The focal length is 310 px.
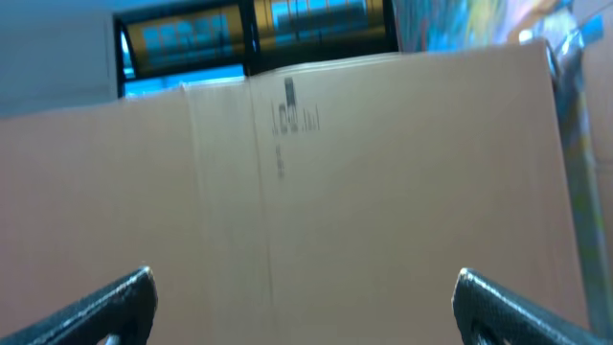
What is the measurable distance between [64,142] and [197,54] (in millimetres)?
1070

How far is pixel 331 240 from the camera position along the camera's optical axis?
2.312 ft

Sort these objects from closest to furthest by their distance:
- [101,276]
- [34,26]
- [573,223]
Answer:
1. [573,223]
2. [101,276]
3. [34,26]

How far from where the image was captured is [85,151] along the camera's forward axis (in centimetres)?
77.0

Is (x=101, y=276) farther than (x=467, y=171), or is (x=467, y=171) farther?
(x=101, y=276)

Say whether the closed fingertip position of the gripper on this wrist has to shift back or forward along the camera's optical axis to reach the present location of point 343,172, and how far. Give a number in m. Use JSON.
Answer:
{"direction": "forward", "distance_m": 0.607}

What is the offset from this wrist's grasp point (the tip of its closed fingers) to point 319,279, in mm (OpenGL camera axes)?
(36, -211, -613)

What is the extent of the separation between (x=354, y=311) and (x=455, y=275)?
236 mm

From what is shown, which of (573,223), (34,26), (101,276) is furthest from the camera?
(34,26)

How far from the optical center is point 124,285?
79 mm

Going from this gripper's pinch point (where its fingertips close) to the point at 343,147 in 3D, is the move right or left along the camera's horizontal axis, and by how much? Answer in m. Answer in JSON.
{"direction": "right", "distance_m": 0.089}

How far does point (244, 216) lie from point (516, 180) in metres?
0.60

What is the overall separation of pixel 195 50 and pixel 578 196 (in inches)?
67.63

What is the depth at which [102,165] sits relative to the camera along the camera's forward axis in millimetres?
764

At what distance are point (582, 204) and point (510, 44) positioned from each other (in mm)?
390

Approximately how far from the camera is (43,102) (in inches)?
59.78

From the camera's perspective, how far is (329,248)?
0.71 m

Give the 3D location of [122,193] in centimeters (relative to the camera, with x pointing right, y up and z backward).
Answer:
(-44.5, -5.3, -75.7)

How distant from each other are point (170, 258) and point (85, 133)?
379 mm

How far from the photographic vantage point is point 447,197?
0.68 m

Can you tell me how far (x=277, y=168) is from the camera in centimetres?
71.7

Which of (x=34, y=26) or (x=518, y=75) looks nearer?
(x=518, y=75)

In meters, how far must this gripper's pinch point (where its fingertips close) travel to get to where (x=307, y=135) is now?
0.63

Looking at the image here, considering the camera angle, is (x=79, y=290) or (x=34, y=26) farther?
(x=34, y=26)

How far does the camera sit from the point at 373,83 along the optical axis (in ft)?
2.28

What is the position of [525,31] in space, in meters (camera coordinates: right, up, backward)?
(0.566, 0.358, -0.786)

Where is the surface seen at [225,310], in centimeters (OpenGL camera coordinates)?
(-18.4, -32.7, -72.9)
